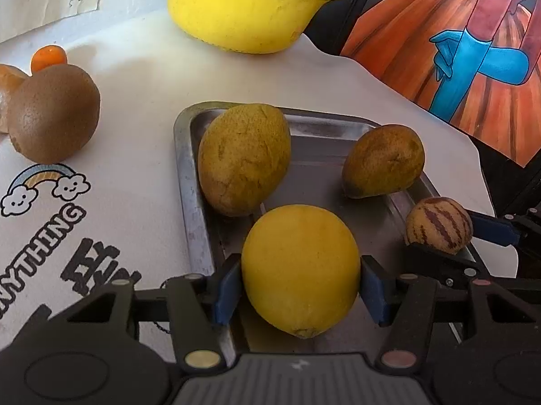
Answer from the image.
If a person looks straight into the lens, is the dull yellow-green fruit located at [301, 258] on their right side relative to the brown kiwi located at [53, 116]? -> no
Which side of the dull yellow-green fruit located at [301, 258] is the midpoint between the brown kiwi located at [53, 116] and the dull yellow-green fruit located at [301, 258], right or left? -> left
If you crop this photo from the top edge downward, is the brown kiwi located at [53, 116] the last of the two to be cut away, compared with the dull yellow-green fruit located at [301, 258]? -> no
